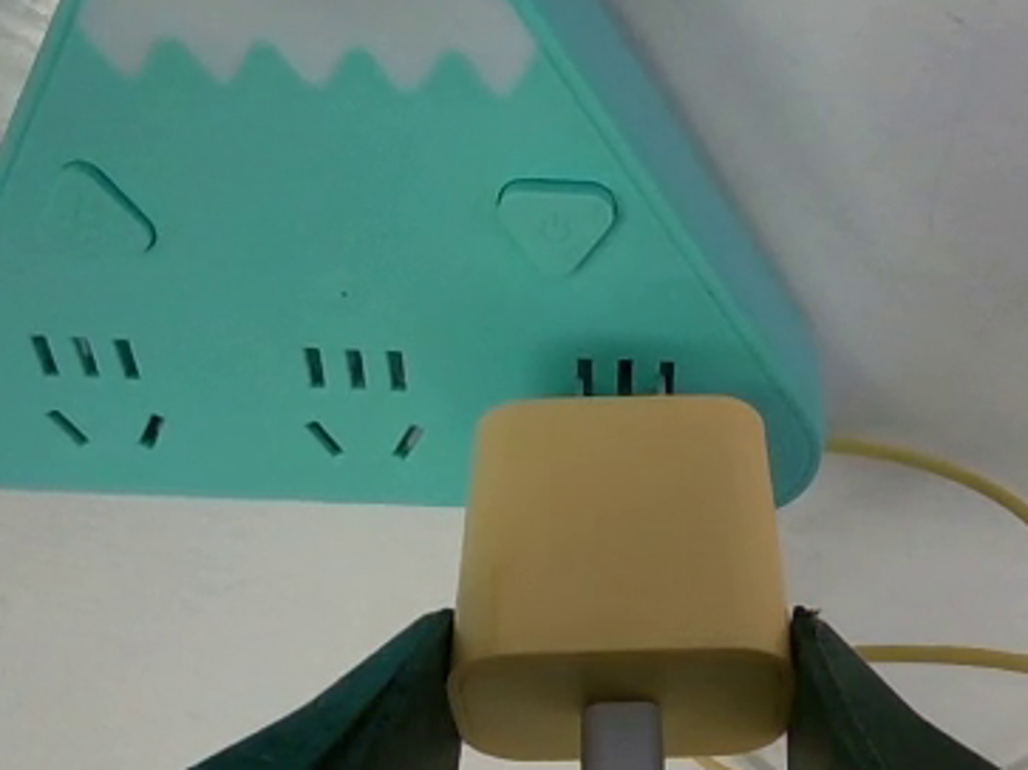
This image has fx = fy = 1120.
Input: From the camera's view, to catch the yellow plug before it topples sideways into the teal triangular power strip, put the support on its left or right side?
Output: Left.
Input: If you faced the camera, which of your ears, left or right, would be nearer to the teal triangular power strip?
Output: Right.
